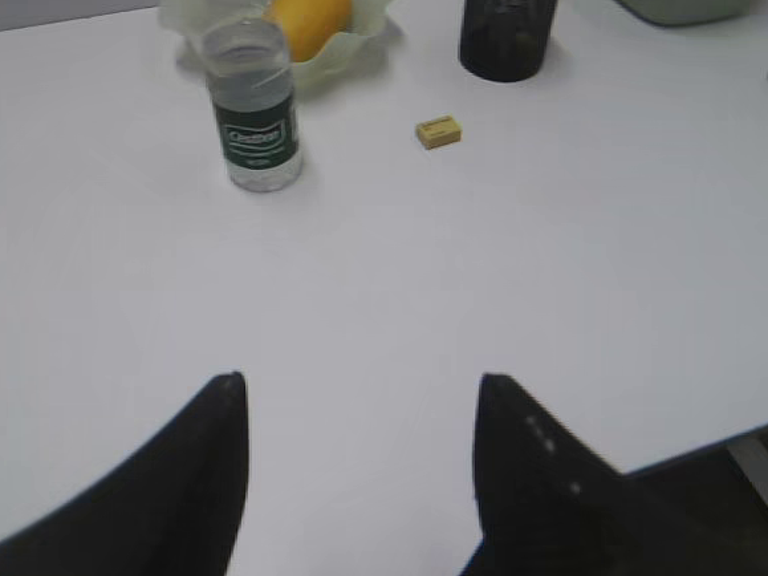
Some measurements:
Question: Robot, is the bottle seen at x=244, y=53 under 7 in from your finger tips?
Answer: No

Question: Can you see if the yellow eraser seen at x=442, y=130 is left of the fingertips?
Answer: No

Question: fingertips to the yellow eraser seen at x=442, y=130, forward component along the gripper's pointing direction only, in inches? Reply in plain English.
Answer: Ignoring sideways offset, the yellow eraser seen at x=442, y=130 is ahead of the fingertips along the approach axis by 15.9 in.

